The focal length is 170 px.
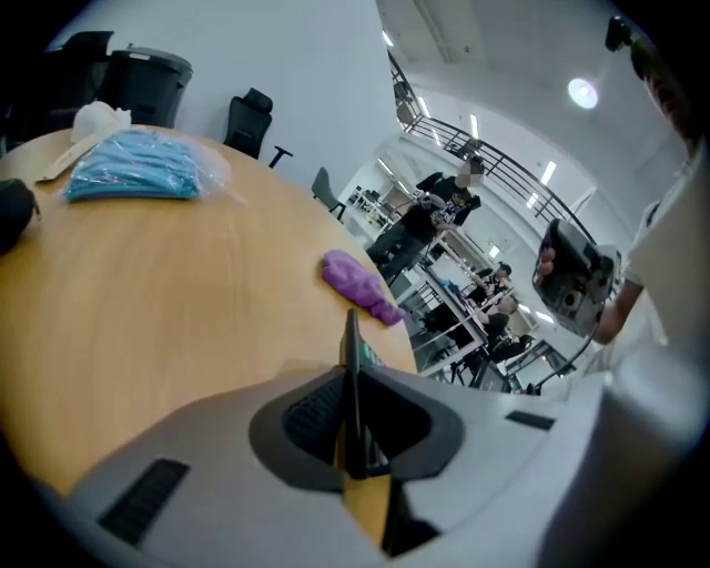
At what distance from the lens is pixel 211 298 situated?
126 millimetres

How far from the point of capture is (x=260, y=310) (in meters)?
0.16

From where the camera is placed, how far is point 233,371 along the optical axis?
0.340ft

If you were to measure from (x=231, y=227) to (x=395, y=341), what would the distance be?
1.030 ft

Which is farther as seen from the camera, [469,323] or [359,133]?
[359,133]

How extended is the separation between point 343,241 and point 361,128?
7.982 ft

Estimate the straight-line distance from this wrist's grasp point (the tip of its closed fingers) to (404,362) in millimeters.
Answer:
180

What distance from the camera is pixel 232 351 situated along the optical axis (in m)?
0.11

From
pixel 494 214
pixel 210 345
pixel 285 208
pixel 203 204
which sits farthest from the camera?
pixel 494 214

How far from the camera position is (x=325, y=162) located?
2.01 metres

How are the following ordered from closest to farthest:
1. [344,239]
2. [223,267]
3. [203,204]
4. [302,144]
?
[223,267], [203,204], [344,239], [302,144]

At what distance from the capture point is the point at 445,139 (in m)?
3.21

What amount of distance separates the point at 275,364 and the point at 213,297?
84 mm

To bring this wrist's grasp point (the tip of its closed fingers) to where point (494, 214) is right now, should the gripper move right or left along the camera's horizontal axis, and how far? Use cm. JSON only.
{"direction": "right", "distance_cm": 288.0}

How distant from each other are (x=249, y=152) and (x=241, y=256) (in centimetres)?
188.7

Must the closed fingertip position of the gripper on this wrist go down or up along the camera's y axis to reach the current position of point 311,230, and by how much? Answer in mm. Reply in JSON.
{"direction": "up", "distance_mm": 174}

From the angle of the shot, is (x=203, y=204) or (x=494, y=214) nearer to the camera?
(x=203, y=204)

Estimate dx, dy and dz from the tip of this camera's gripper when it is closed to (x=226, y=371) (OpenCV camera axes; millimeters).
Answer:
(-103, 13, -10)

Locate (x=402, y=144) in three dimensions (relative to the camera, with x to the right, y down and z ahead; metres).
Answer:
(1.320, -3.672, 3.592)

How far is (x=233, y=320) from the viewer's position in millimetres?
130

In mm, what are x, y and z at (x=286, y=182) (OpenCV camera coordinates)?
(-234, -361, 524)

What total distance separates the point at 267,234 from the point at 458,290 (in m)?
1.58

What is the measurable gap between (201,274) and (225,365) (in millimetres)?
93

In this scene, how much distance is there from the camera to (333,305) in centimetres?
23.8

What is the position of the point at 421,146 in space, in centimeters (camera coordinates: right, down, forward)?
(170.3, -338.4, 330.2)

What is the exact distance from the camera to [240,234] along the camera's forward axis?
0.668 ft

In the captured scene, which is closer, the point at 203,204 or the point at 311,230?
the point at 203,204
